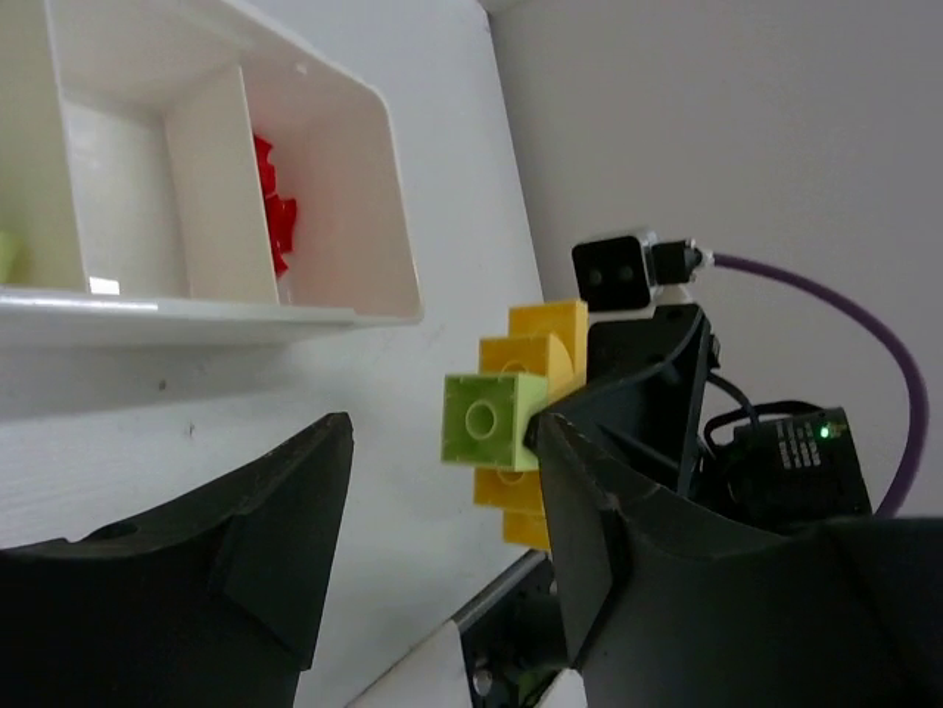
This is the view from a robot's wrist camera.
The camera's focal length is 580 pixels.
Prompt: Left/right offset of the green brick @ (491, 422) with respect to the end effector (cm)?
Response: 1.1 right

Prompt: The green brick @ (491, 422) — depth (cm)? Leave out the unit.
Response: 19.2

